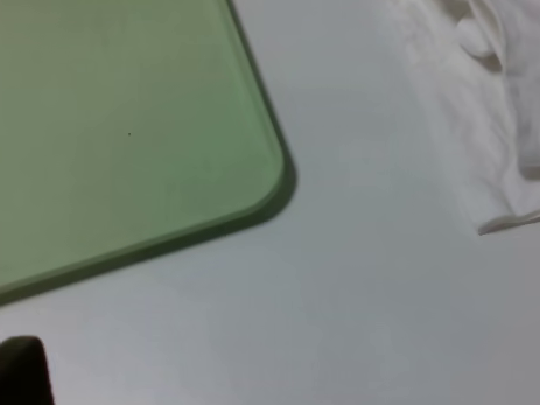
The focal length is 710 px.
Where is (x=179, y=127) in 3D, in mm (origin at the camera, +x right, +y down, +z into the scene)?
(-57, -47, 453)

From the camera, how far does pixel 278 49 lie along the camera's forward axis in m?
0.479

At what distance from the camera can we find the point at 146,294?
1.308 ft

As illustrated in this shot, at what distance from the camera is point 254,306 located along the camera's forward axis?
38.7 cm

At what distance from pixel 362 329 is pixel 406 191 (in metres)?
0.088

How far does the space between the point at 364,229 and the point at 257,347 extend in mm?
90

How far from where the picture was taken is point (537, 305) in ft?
1.204

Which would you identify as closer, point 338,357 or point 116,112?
point 338,357

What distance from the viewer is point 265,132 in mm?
441

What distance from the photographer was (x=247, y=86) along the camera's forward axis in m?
0.462

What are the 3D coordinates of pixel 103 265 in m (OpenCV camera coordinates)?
(-0.095, 0.036, 0.409)

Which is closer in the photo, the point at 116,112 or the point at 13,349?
the point at 13,349

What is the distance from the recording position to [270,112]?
17.85 inches

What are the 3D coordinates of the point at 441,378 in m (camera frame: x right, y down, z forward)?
(0.087, 0.089, 0.355)

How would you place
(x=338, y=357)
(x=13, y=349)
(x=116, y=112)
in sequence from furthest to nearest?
(x=116, y=112) → (x=338, y=357) → (x=13, y=349)

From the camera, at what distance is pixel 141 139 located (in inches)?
17.76

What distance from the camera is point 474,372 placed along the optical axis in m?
0.355

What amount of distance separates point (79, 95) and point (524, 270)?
11.78 inches

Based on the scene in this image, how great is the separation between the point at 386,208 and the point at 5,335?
0.729 feet

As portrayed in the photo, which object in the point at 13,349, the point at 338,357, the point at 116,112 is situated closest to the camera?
the point at 13,349

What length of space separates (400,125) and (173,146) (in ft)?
0.465

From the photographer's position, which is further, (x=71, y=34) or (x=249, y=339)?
(x=71, y=34)

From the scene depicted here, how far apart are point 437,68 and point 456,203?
0.100 metres
